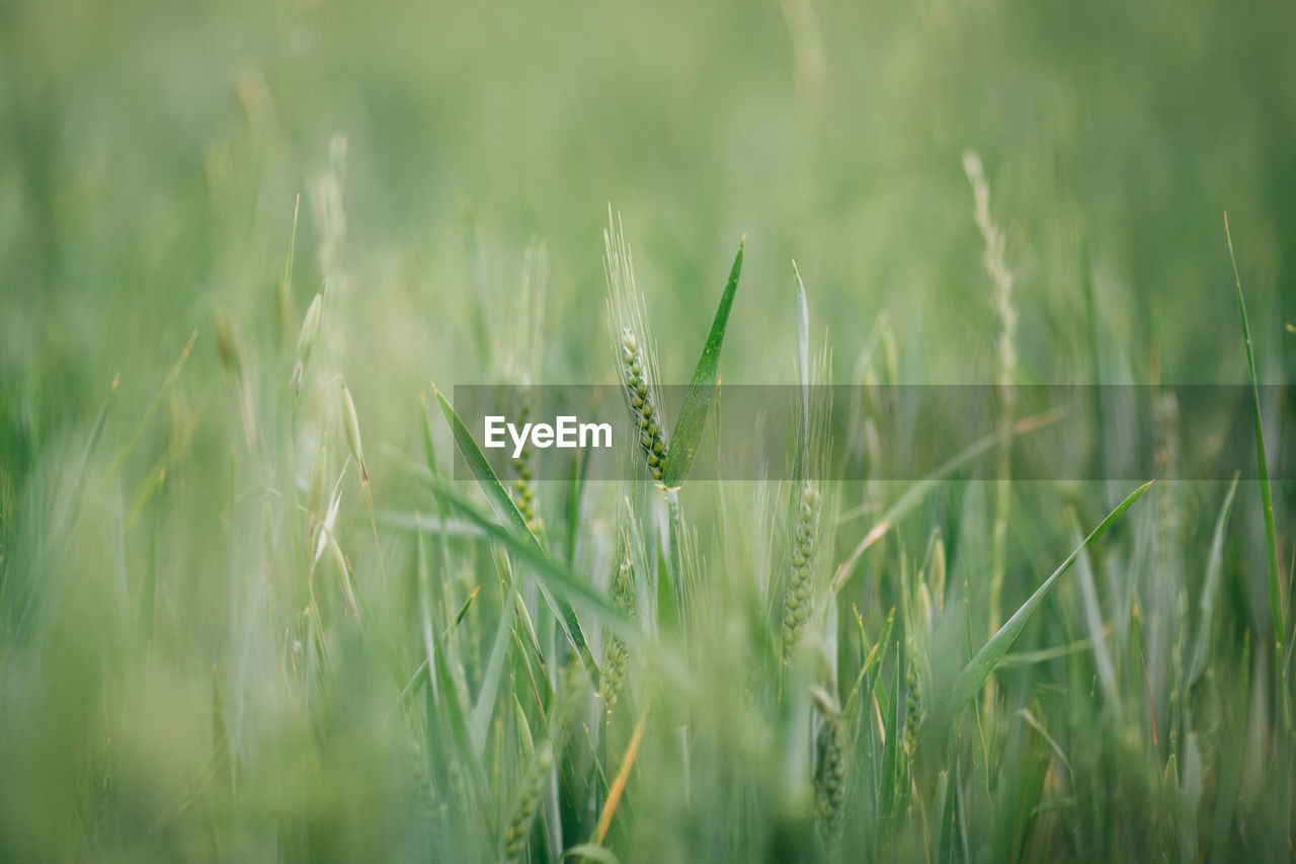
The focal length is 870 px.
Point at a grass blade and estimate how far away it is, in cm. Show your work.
Location: (1259, 458)
Edges: (1227, 217), (1282, 649)
Apparent size = sqrt((1282 - 1227)**2 + (649 - 217)**2) = 435 px
Real size ~ 16.8 cm
Distance = focal length * real size / apparent size = 870 * 16.8 / 435 = 33.6 cm
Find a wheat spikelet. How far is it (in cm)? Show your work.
Location: (808, 513)
Edges: (787, 660), (826, 349)
Apparent size = sqrt((826 - 787)**2 + (660 - 349)**2) = 313 px
Real size ~ 10.8 cm
Distance = focal length * real size / apparent size = 870 * 10.8 / 313 = 30.0 cm
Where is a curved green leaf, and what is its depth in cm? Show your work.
Location: (519, 536)
Edges: (431, 386), (597, 679)
Apparent size = sqrt((597 - 431)**2 + (679 - 386)**2) = 337 px
Real size ~ 11.3 cm
Distance = focal length * real size / apparent size = 870 * 11.3 / 337 = 29.2 cm
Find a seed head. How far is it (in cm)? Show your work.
Location: (615, 642)
Edges: (610, 711), (628, 544)
Apparent size = sqrt((628 - 610)**2 + (711 - 544)**2) = 168 px
Real size ~ 6.0 cm
Distance = focal length * real size / apparent size = 870 * 6.0 / 168 = 31.1 cm
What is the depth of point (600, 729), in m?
0.328
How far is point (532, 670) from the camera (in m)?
0.340
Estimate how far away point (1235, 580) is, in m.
0.438
